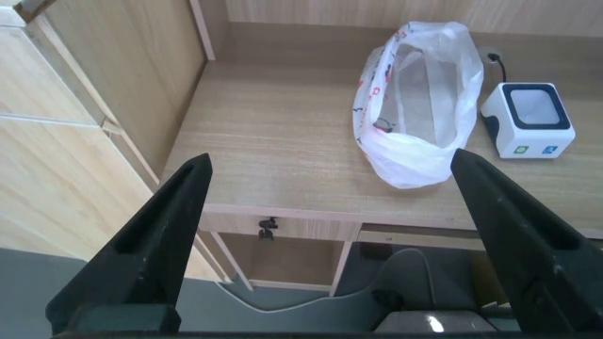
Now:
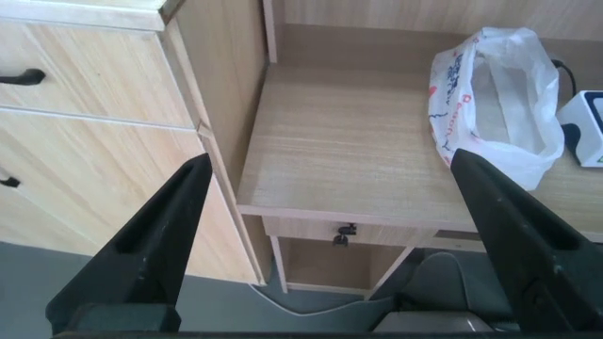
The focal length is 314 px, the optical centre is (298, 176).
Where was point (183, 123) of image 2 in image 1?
[85, 120]
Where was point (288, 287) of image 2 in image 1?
[253, 284]
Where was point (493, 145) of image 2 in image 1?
[395, 137]
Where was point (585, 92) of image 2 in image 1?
[503, 84]
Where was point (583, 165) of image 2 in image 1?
[502, 156]
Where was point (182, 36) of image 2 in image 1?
[57, 32]
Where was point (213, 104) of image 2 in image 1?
[119, 101]
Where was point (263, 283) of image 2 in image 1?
[228, 281]
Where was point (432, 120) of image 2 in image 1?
[354, 113]
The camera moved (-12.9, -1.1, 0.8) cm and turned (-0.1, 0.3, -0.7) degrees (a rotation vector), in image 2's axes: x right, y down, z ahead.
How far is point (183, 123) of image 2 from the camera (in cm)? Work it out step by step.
Match in image 1: (85, 120)
Lens distortion: small
With the camera's turn undone = (85, 120) rotated by (0.1, -0.3, 0.7) degrees = (83, 117)
Disparity in x = 83 - 183 = -100 px
Pixels from centre = 83 - 298 = -215 px
Depth = (focal length * move right - pixels from centre * move ahead) / disparity = (314 * (-12.9) - (-215) * 0.8) / (-100) = (-4050.6 - (-172)) / (-100) = -3878.6 / (-100) = 38.8 cm
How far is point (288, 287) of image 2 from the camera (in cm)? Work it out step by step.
Match in image 1: (253, 284)
Lens distortion: small
With the camera's turn undone = (253, 284) rotated by (0.1, -0.3, 0.7) degrees = (250, 283)
Disparity in x = 250 - 288 = -38 px
Pixels from centre = 250 - 298 = -48 px
Depth = (focal length * move right - pixels from centre * move ahead) / disparity = (314 * (-12.9) - (-48) * 0.8) / (-38) = (-4050.6 - (-38.4)) / (-38) = -4012.2 / (-38) = 105.6 cm
